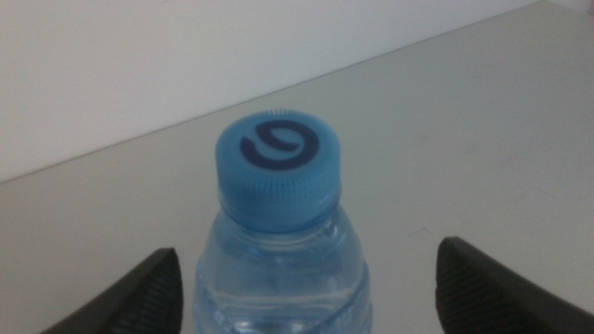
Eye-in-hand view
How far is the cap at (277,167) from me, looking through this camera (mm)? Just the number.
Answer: 350
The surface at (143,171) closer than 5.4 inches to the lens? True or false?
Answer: False.
